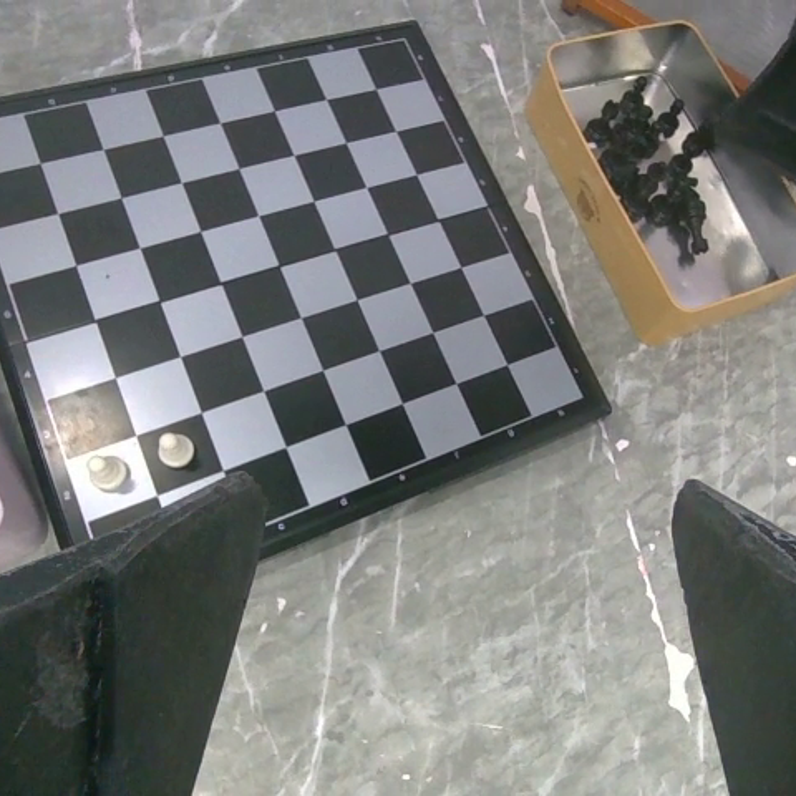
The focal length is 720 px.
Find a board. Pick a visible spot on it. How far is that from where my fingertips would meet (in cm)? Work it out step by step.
Where the fingertips would meet: at (464, 486), depth ≈ 14.9 cm
Board: at (259, 277), depth ≈ 38.3 cm
Forward = object depth - fingertip depth = 38.3 - 14.9 = 23.4 cm
Right of the fingertips ≈ -11.9 cm
Down from the fingertips ≈ -8.4 cm
Straight-line distance = √(forward² + right² + down²) = √(23.4² + (-11.9)² + (-8.4)²) = 27.6 cm
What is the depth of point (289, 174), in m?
0.405
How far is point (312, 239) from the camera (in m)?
0.397
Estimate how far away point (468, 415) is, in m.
0.386
